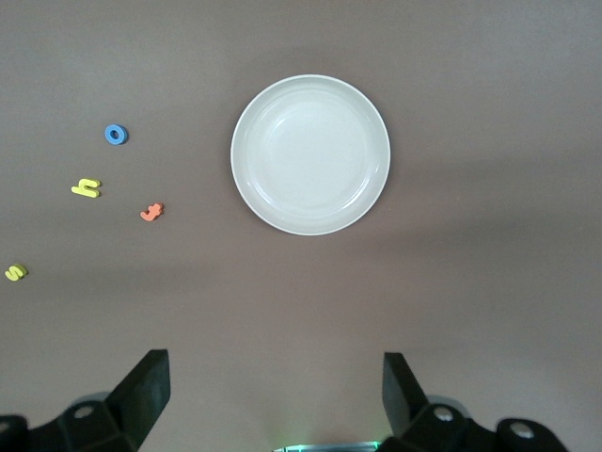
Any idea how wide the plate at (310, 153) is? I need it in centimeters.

19.7 cm

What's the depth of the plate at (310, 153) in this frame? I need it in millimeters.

469 mm

